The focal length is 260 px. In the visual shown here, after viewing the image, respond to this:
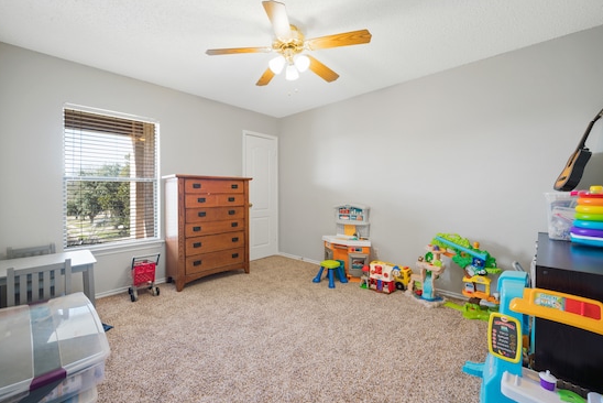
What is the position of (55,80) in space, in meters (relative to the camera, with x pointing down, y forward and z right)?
(-1.17, 2.50, -2.37)

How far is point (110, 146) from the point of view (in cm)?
292

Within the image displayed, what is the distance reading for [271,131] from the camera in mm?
4477

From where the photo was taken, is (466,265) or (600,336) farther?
(466,265)

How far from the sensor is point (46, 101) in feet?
8.10

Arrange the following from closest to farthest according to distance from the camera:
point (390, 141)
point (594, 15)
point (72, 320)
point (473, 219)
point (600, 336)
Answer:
point (600, 336), point (72, 320), point (594, 15), point (473, 219), point (390, 141)

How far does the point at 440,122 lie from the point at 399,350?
2.28 metres

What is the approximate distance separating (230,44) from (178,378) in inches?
99.2

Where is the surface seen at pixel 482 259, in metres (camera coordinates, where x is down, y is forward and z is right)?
(0.52, 2.44, 1.65)

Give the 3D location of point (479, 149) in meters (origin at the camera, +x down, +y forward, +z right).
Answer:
(-0.53, 2.61, 1.77)

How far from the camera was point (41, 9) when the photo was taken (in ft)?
5.96

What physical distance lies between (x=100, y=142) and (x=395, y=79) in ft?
11.1

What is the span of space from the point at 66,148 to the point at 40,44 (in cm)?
92

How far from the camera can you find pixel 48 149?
2.50 meters

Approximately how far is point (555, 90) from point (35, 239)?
15.8 ft

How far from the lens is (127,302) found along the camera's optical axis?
271cm

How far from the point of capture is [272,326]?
2224 mm

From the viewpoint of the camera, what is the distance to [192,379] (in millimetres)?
1628

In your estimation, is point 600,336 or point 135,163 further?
point 135,163

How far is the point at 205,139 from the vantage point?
3.64 metres

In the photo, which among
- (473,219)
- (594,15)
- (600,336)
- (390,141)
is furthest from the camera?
(390,141)

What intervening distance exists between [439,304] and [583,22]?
102 inches

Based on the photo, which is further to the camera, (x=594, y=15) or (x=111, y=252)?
(x=111, y=252)
